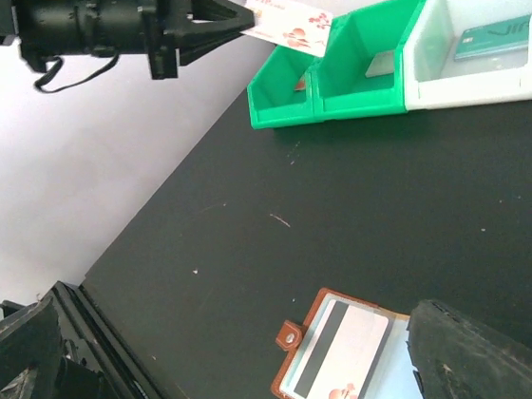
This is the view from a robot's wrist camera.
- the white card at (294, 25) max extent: 7.3 cm
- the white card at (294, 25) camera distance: 34.7 cm
